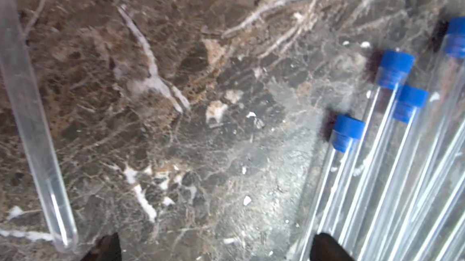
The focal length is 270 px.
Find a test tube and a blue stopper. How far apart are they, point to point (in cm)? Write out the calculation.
Test tube: at (1, 12), depth ≈ 16.1 cm
Blue stopper: at (395, 61), depth ≈ 15.8 cm
Gap in the image plane ≈ 23.3 cm
Depth gap = 16.1 - 15.8 = 0.3 cm
Distance = √(gap in the image plane² + depth gap²) = √(23.3² + 0.3²) = 23.3 cm
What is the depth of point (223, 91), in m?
0.170
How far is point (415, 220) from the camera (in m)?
0.183
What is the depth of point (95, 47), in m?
0.165
